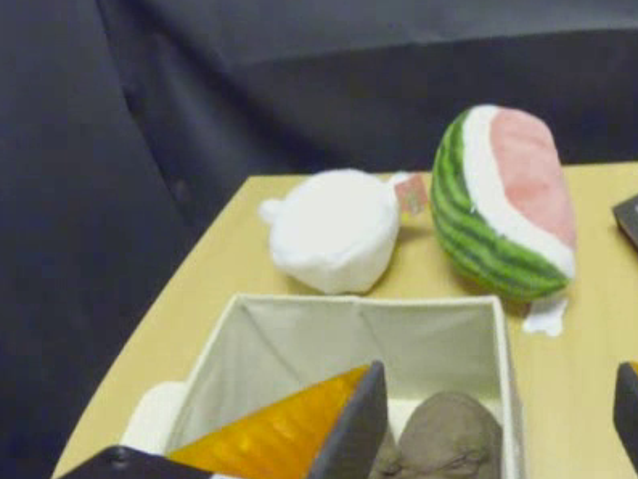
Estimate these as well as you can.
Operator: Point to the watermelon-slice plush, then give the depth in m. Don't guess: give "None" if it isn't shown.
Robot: (505, 201), 0.45 m
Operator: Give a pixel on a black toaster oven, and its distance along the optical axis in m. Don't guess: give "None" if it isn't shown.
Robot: None
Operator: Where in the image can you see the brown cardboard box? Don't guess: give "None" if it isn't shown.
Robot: None
